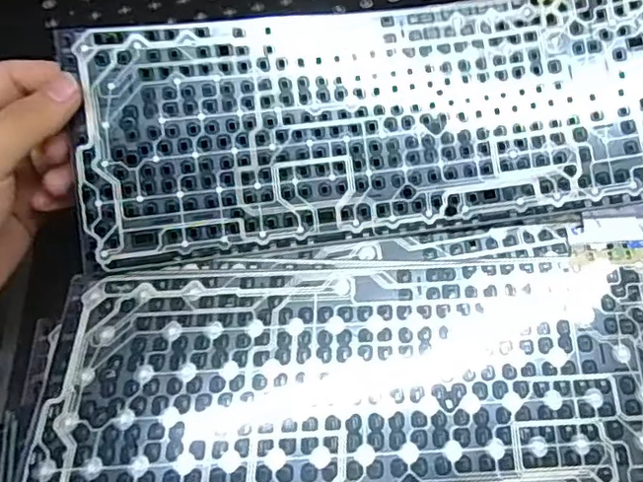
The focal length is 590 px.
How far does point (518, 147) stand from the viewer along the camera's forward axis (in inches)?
11.40

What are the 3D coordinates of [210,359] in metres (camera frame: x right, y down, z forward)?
(-0.048, 0.053, 0.291)

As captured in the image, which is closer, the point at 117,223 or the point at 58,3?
the point at 117,223

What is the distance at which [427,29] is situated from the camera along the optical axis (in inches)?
11.88

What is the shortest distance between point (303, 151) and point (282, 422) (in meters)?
0.130

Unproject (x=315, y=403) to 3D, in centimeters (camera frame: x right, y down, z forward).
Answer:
(-0.1, 7.2, 27.6)

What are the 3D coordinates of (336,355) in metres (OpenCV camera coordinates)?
(0.009, 0.052, 0.283)

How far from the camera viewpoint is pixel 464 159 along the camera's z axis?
296 mm

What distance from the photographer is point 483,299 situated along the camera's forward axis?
0.282 metres

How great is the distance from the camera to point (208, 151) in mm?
311

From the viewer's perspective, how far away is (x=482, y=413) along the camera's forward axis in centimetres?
26.4

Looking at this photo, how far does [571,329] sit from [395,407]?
0.296 ft

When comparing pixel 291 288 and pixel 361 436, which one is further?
pixel 291 288

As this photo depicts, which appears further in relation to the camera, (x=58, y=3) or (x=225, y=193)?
(x=58, y=3)

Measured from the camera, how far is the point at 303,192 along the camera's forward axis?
0.308 meters

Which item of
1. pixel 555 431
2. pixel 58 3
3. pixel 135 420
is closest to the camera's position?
pixel 555 431

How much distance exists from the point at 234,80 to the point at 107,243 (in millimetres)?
102

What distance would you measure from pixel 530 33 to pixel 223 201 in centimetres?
18.3

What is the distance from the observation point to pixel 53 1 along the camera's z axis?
1.396 ft

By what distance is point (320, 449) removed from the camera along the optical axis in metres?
0.268

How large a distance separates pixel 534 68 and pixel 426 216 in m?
0.097

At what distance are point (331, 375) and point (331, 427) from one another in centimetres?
2.2

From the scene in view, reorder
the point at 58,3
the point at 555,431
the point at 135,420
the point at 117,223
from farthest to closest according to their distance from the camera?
1. the point at 58,3
2. the point at 117,223
3. the point at 135,420
4. the point at 555,431
